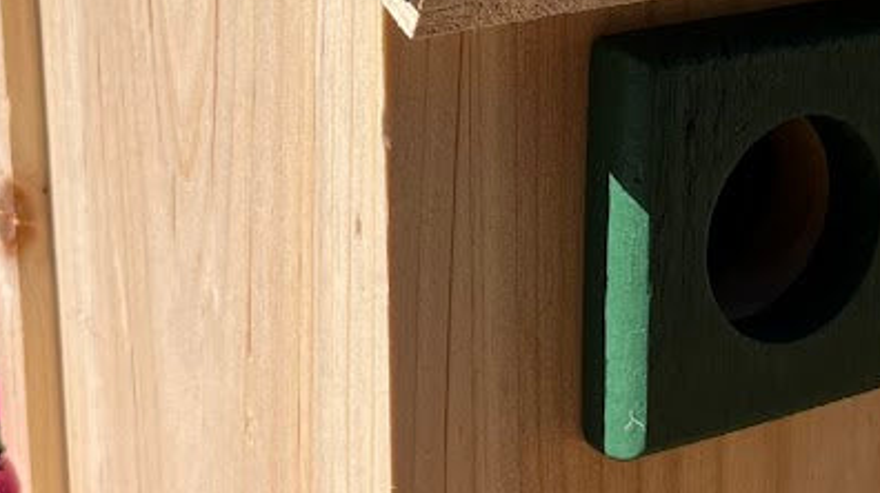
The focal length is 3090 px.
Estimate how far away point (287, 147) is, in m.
0.57
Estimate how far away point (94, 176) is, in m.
0.64
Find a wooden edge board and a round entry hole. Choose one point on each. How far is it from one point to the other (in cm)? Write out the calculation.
Wooden edge board: pixel (7, 23), depth ≈ 64.4 cm
Round entry hole: pixel (794, 229), depth ≈ 61.1 cm
Gap in the image plane ≈ 16.6 cm
Depth gap = 64.4 − 61.1 = 3.3 cm
Distance = √(gap in the image plane² + depth gap²) = √(16.6² + 3.3²) = 16.9 cm
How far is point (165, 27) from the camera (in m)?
0.60
